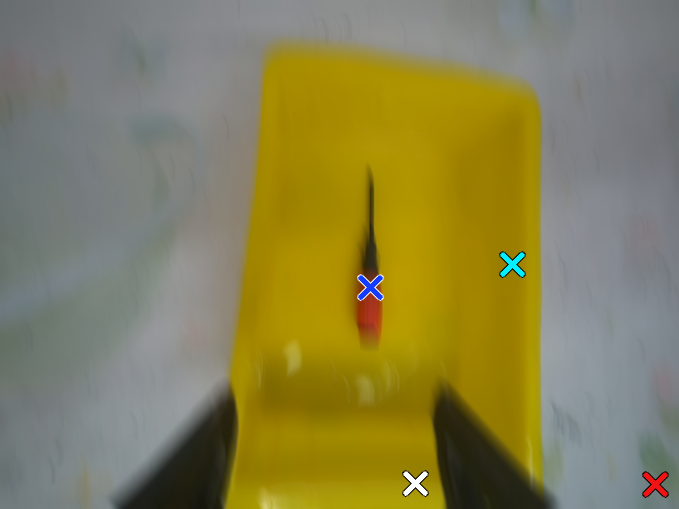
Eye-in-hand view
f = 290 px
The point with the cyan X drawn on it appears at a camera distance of 7.7 inches.
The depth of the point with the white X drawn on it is 6.9 inches.
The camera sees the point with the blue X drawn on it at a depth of 8.9 inches.
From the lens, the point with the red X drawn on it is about 10.1 inches away.
